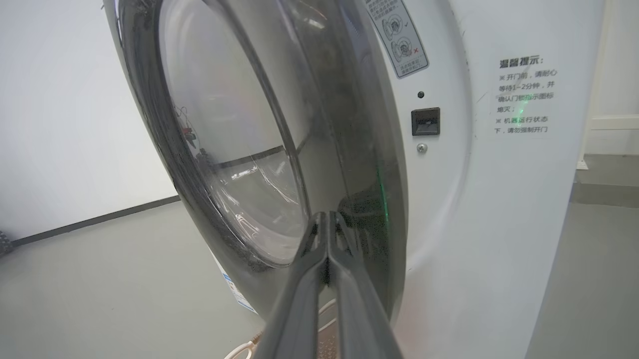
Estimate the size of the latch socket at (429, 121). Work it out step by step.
Actual size ≈ 2.2 cm
Endpoints: (411, 122), (439, 121)
Apparent size = √((439 - 411)² + (122 - 121)²) = 28 px
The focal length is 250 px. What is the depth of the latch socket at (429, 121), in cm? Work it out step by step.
Depth = focal length × actual size / apparent size = 250 × 2.2 / 28 = 19.6 cm
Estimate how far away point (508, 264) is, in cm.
20.6
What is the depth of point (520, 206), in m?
0.180
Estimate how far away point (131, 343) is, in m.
0.668
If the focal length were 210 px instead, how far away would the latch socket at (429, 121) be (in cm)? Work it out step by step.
Depth = focal length × actual size / apparent size = 210 × 2.2 / 28 = 16.5 cm
